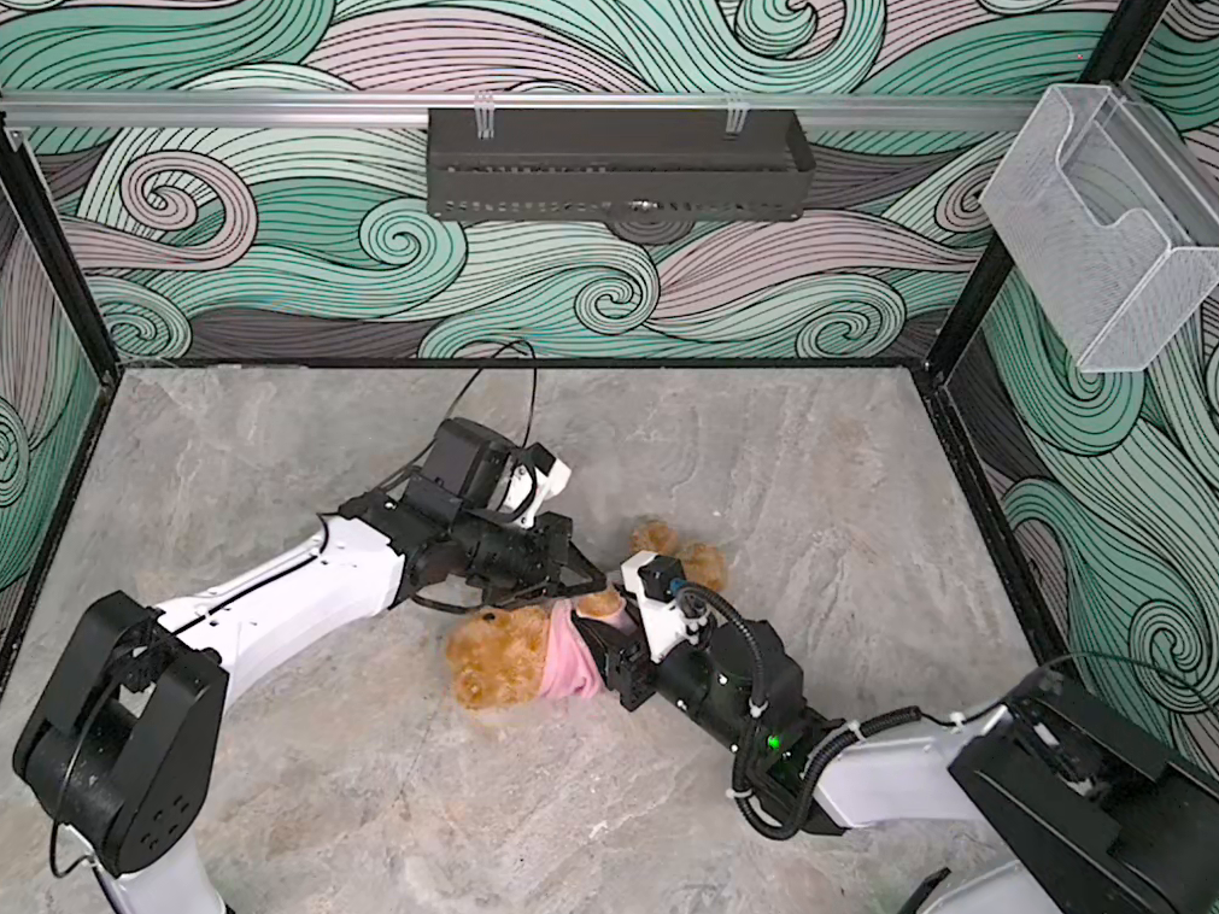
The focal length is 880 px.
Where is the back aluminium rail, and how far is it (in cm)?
(18, 112), 96.3 cm
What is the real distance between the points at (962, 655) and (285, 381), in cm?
89.7
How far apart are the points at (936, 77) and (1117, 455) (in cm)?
45.3
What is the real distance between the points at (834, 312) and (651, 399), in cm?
28.6
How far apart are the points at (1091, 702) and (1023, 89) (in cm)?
75.3
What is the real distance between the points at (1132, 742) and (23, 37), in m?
1.115
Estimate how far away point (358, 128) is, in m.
1.012
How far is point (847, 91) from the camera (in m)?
0.970
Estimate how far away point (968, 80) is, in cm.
96.1
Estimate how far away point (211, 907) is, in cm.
63.4
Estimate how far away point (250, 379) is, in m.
1.226
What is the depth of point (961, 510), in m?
1.073
